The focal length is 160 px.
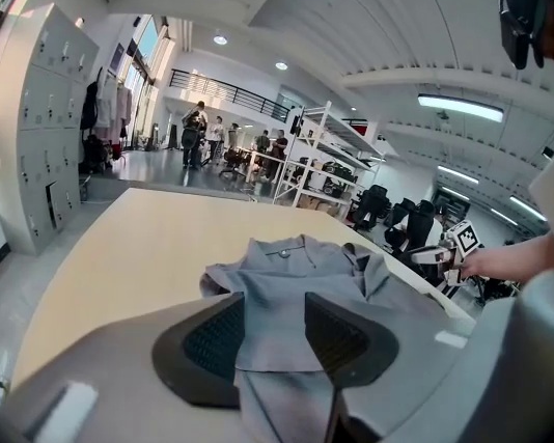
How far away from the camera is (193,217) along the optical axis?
42.2 centimetres

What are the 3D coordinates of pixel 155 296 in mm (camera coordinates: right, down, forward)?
(-175, 110, 179)

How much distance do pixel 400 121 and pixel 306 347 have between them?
465.6 cm

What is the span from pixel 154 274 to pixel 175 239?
11.4 centimetres

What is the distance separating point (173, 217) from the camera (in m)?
0.385

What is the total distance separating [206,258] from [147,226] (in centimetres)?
18.1

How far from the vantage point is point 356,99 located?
2503 millimetres

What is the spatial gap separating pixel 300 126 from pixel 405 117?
256.0cm

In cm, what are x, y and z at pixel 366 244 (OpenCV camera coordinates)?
(41.7, 10.7, 67.0)

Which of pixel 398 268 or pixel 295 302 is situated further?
pixel 398 268

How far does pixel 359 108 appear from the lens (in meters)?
2.768

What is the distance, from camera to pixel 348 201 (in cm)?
306.6

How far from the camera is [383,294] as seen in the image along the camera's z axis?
12.28 inches

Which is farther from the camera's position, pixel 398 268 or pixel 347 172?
pixel 347 172

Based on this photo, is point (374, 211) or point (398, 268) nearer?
point (398, 268)

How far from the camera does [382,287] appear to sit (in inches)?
12.77

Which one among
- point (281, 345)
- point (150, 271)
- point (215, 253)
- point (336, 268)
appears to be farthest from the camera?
point (336, 268)

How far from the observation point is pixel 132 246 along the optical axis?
23.8 centimetres

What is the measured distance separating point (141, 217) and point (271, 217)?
1.419 feet

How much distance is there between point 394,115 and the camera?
2652mm

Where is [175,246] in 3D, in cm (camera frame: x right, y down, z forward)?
(-21.0, 5.3, 29.0)

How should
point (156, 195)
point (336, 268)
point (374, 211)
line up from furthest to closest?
point (374, 211) > point (156, 195) > point (336, 268)

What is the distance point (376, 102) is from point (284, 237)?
12.539ft
